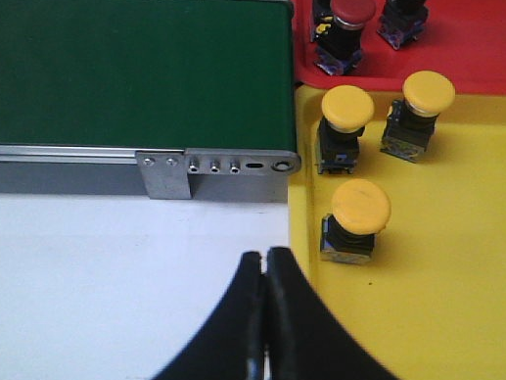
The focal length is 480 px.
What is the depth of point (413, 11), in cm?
44.1
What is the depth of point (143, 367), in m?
0.318
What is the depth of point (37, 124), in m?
0.329
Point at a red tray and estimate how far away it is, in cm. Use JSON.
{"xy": [500, 34], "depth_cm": 49.3}
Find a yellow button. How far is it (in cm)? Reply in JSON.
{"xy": [361, 206], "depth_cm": 30.3}
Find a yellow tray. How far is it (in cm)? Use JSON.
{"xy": [464, 302], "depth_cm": 34.8}
